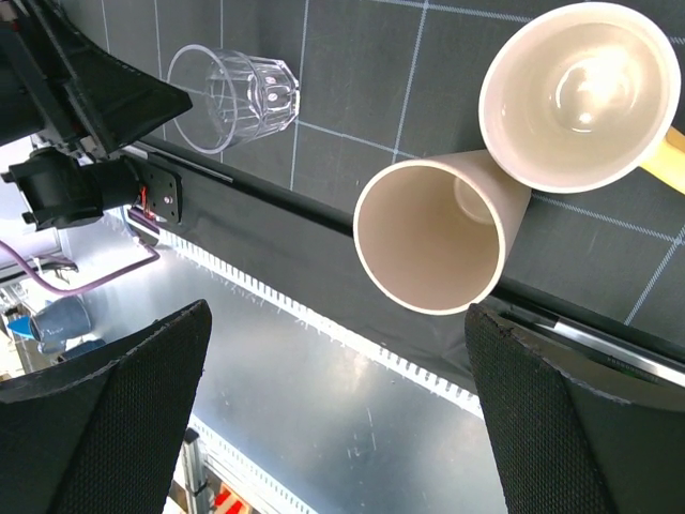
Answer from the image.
1. Give the 3D distance separating the spot at (184, 116) and the spot at (291, 350). In mm, please.
306 mm
2. What depth does the camera see the spot at (488, 119) at? In mm, please.
211 mm
3. Estimate how far from the lens the spot at (184, 116) is. In mm, please.
476 mm
4. I want to know how far the spot at (291, 350) is from the camera. In mm, please.
526 mm
